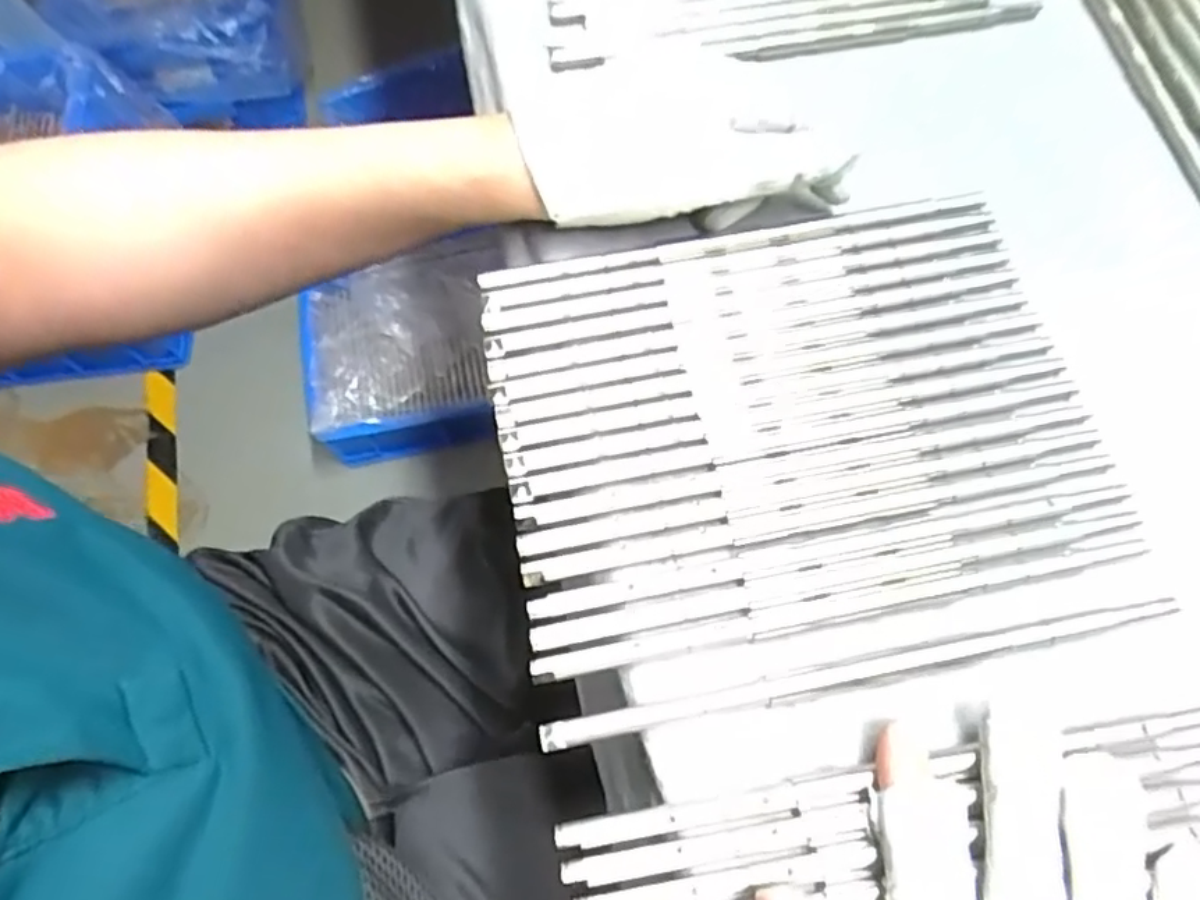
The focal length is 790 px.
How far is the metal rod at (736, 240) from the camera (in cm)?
32.0
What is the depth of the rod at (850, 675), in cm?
25.4
